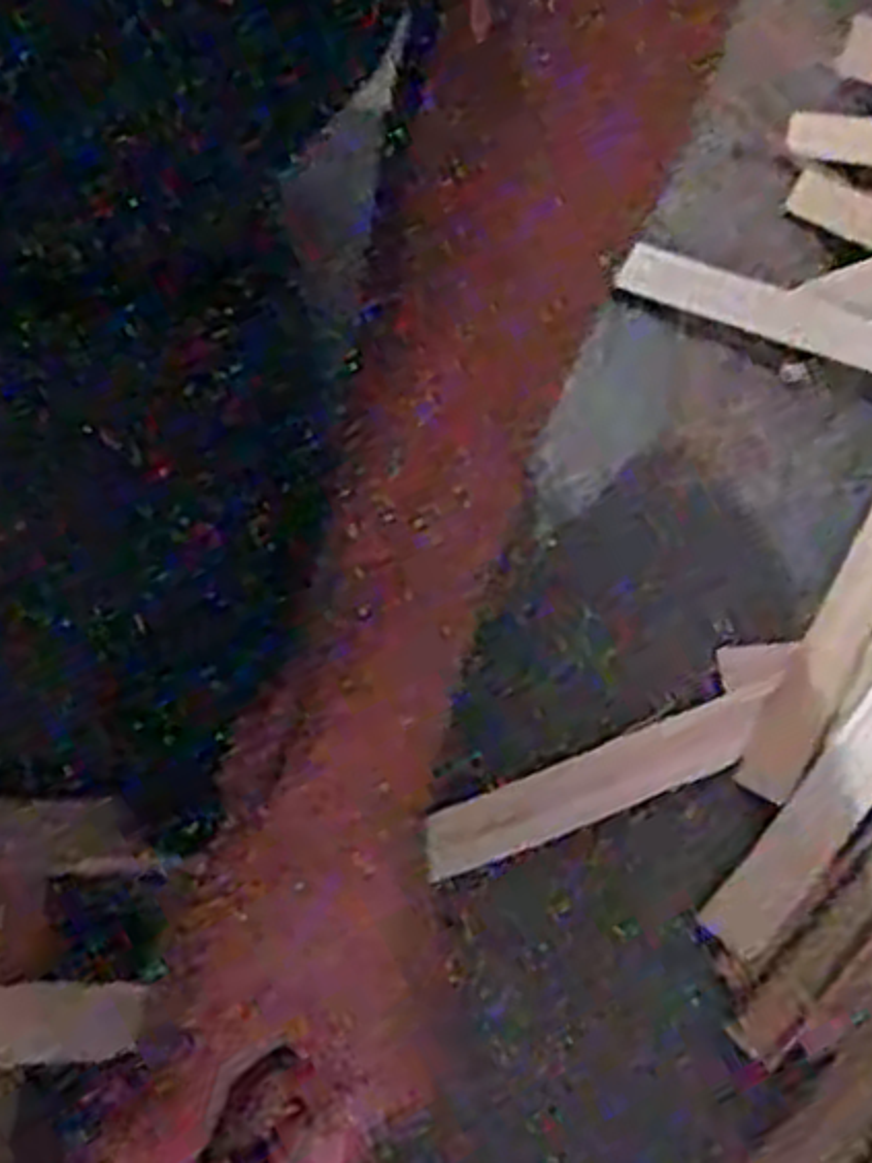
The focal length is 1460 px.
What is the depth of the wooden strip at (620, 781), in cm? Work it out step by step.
Edges: (427, 854), (756, 718)
Physical span ~ 10.8 cm
Span in the image = sqrt((756 - 427)**2 + (854 - 718)**2) = 356 px
Distance from the camera = focal length * physical span / span in the image = 1460 * 10.8 / 356 = 44.3 cm
